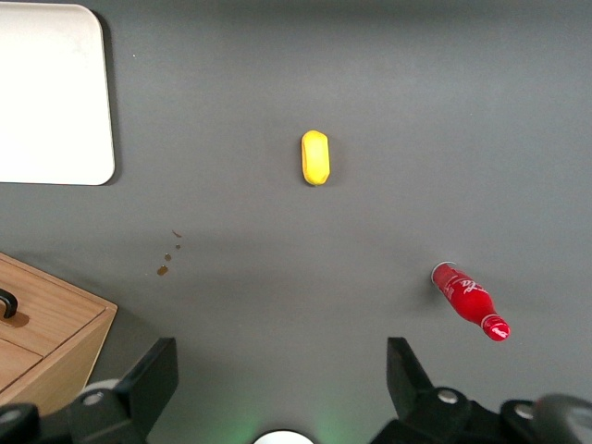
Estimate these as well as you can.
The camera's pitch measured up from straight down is 13 deg.
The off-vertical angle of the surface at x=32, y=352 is 0 deg.
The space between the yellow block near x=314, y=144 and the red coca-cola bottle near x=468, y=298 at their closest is 24.2 cm.
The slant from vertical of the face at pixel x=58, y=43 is 89 deg.
